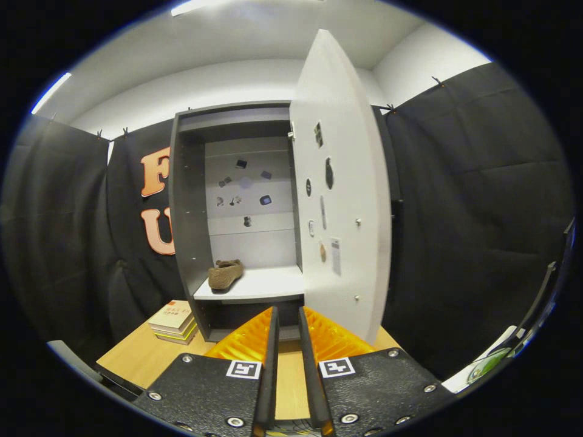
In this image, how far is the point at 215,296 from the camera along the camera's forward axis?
0.49m

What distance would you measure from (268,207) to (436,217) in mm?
816

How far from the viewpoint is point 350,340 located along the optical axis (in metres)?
0.09

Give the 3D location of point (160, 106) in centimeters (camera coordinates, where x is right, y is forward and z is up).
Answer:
(-90.1, 94.9, 92.2)

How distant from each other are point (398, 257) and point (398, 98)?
1.25m

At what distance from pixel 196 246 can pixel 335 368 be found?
24.48 inches

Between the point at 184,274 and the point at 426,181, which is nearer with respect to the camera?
the point at 184,274

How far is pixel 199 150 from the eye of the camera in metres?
0.67

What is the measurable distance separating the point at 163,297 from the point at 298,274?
3.063ft

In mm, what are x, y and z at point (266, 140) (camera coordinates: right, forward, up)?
(-105, 790, 385)

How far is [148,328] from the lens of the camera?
2.022 feet

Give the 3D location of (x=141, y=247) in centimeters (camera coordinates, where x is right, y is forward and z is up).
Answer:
(-88.5, 92.0, -18.9)

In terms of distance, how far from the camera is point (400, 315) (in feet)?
3.15

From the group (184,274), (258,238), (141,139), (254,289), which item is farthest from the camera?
(141,139)

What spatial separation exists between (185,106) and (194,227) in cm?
104.6

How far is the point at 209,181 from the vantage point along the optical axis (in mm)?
753

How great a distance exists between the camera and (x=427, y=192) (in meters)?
0.85

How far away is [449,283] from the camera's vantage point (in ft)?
2.27

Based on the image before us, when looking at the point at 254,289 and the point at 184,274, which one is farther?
the point at 254,289

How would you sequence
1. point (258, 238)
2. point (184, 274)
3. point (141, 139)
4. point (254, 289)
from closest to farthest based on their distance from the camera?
point (184, 274)
point (254, 289)
point (258, 238)
point (141, 139)

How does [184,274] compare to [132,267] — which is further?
[132,267]

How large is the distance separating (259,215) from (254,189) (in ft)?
0.41

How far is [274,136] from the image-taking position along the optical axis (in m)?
0.79
